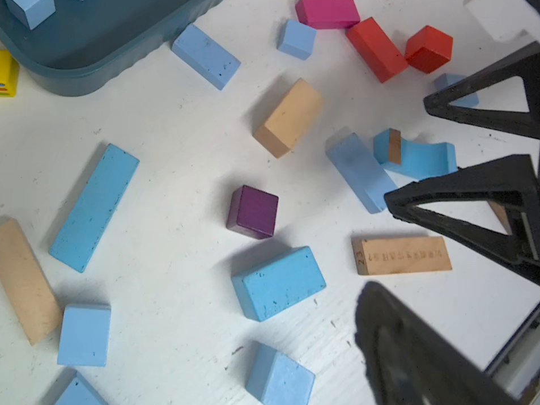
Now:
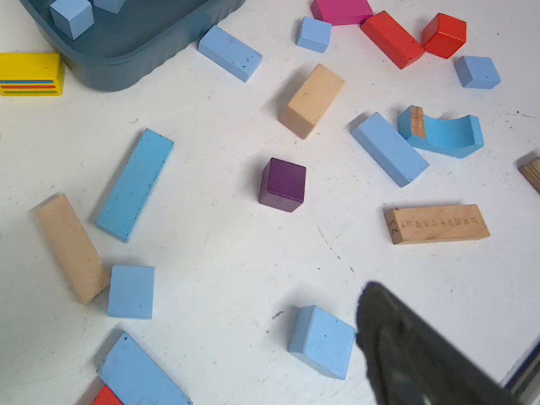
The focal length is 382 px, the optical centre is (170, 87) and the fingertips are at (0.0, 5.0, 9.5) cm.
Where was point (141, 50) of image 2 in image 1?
[108, 60]
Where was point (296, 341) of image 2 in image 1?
[254, 382]
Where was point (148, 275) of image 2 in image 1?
[103, 315]
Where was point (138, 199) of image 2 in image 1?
[97, 226]
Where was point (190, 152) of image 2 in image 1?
[156, 169]
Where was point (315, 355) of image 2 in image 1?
[273, 404]
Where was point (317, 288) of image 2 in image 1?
[279, 321]
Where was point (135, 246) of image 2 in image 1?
[91, 277]
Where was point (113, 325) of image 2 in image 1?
[63, 365]
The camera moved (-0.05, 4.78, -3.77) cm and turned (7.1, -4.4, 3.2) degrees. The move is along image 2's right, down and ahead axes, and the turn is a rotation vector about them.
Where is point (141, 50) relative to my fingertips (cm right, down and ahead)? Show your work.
In image 1: (108, 60)
Lens distortion: small
With the camera's turn undone = (108, 60) rotated by (-7.1, 4.4, -3.2) degrees = (138, 110)
Shift in y = 110 - 50 = 60 px
Pixels from centre = 110 - 87 = 23 px
Depth = (focal length * move down - pixels from centre * move ahead) / shift = (382 * 4.78 - 23 * (-3.77)) / 60 = (1825.96 - (-86.71)) / 60 = 1912.67 / 60 = 31.9 cm
Right of the camera ~ -2.4 cm
Down from the camera ~ -2.9 cm
From the fingertips = (right, down, depth) - fingertips = (-2.4, -2.9, 31.9) - (0.0, 5.0, 9.5) = (-2.4, -7.9, 22.4) cm
Between the fingers? no
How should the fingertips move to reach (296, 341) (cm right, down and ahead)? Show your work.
In image 1: (254, 382)
Lens distortion: small
With the camera's turn undone = (254, 382) rotated by (-7.1, 4.4, -3.2) degrees = (317, 468)
Shift in y = 468 - 341 = 127 px
Pixels from centre = 468 - 87 = 381 px
Depth = (focal length * move down - pixels from centre * move ahead) / shift = (382 * 4.78 - 381 * (-3.77)) / 127 = (1825.96 - (-1436.37)) / 127 = 3262.33 / 127 = 25.7 cm
Right of the camera ~ 8.5 cm
Down from the camera ~ 16.0 cm
From the fingertips = (right, down, depth) - fingertips = (8.5, 16.0, 25.7) - (0.0, 5.0, 9.5) = (8.5, 11.0, 16.2) cm
Between the fingers? no
